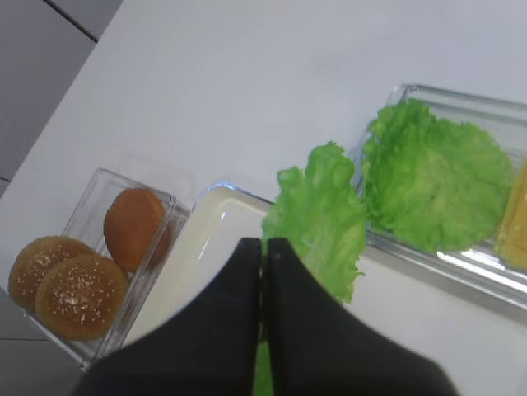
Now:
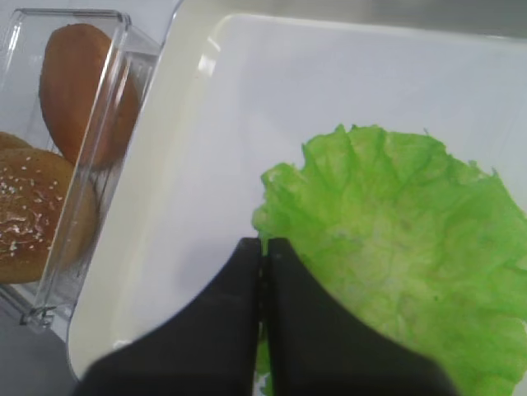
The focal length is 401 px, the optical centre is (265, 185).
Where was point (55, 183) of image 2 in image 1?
[111, 281]
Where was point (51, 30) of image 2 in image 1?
[122, 188]
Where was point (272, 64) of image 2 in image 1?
[249, 233]
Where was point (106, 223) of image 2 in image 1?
[141, 311]
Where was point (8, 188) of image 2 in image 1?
[85, 282]
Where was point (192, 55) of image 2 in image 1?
[205, 217]
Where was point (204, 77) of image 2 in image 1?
[210, 230]
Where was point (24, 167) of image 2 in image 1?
[95, 269]
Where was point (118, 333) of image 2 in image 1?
hidden
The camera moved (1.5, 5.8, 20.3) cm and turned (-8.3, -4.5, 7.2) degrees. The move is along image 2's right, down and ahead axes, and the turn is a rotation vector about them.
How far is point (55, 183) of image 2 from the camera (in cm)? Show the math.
Same point in image 1: (111, 281)
Lens distortion: small
Corrected for the turn = (111, 281) rotated by (8.3, 4.5, -7.2) degrees = (159, 235)
Parallax in x = 159 − 55 = 104 px
Pixels from centre = 159 − 265 = -106 px
Depth = (focal length × move right − pixels from centre × move ahead) ÷ parallax = (401 × 1.5 − (-106) × 20.3) ÷ 104 = (601.5 − (-2151.8)) ÷ 104 = 2753.3 ÷ 104 = 26.5 cm
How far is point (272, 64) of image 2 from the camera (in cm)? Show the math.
Same point in image 1: (249, 233)
Lens distortion: small
Corrected for the turn = (249, 233) rotated by (8.3, 4.5, -7.2) degrees = (283, 174)
Parallax in y = 174 − 64 = 110 px
Pixels from centre = 174 − 185 = -11 px
Depth = (focal length × move down − pixels from centre × move ahead) ÷ parallax = (401 × 5.8 − (-11) × 20.3) ÷ 110 = (2325.8 − (-223.3)) ÷ 110 = 2549.1 ÷ 110 = 23.2 cm
